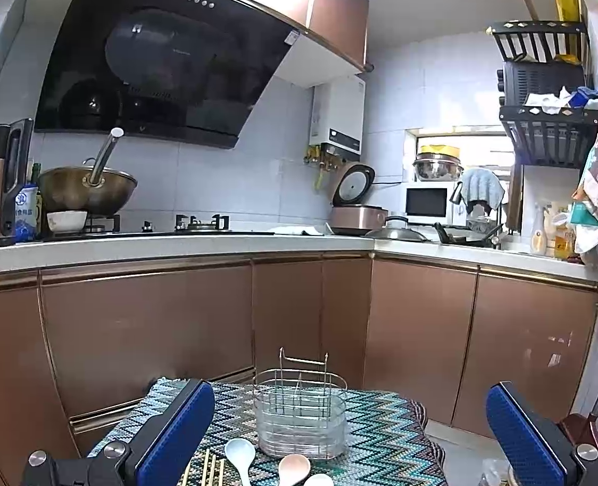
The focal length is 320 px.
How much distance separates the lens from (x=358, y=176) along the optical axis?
72.22 inches

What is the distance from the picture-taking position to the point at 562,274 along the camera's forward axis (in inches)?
30.07

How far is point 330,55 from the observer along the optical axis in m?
1.313

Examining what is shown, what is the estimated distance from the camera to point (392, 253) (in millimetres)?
1243

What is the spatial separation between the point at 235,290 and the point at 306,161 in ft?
3.692

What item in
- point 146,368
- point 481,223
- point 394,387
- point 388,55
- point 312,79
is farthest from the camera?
point 388,55

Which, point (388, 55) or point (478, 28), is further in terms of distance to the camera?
point (388, 55)

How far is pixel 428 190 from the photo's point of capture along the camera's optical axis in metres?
1.671

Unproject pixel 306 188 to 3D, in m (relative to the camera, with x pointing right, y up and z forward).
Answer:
(0.039, 0.314, 1.814)

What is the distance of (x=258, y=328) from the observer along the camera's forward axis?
0.912 metres

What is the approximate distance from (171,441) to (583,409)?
3.372ft

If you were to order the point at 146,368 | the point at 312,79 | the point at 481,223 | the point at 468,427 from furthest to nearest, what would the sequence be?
the point at 312,79 → the point at 481,223 → the point at 468,427 → the point at 146,368

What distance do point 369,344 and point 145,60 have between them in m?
1.413

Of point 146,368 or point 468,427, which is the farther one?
point 468,427

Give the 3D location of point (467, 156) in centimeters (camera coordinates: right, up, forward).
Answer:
(94.1, 53.0, 161.9)

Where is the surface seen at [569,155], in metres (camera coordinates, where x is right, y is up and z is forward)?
(1.147, 0.446, 0.999)

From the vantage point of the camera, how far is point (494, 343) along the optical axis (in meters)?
0.930

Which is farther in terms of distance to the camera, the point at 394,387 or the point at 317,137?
the point at 317,137

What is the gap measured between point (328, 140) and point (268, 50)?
0.689m

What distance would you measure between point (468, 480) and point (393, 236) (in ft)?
3.337

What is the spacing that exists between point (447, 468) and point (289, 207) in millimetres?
1449

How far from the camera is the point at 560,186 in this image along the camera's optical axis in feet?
3.826

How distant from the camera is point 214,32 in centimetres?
92.4
